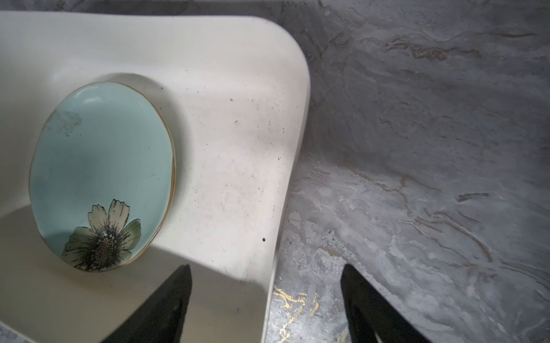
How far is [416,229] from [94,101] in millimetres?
355

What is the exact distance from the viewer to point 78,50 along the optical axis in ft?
0.763

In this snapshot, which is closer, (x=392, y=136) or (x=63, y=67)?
(x=392, y=136)

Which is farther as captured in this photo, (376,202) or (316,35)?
(316,35)

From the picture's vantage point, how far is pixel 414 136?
0.570 feet

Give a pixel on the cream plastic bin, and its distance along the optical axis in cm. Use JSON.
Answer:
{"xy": [238, 148], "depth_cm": 20.6}

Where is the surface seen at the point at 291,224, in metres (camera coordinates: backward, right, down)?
(-0.190, 0.025, 0.054)

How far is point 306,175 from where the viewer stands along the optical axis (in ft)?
0.626

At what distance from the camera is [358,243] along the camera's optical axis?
0.582 ft

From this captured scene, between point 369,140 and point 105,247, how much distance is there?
0.979 feet

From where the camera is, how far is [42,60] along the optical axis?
0.246 meters

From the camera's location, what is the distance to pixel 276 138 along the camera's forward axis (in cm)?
19.8

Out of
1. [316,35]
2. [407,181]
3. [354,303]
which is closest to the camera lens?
[354,303]

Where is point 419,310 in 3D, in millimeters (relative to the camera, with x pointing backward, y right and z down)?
(-164, 132, 116)

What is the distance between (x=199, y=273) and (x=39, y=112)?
0.298m

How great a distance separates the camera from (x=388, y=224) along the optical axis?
0.569ft

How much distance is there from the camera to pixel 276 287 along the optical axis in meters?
0.190

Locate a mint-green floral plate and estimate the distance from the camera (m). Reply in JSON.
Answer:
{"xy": [101, 166], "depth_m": 0.225}

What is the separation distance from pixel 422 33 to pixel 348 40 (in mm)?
64
